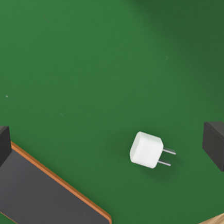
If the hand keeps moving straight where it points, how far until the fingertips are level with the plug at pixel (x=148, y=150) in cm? 10.7 cm or so.
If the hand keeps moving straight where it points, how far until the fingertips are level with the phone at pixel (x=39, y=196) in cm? 12.4 cm or so.
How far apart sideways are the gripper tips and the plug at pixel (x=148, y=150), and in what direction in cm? Roughly 3.9 cm right for the plug at pixel (x=148, y=150).
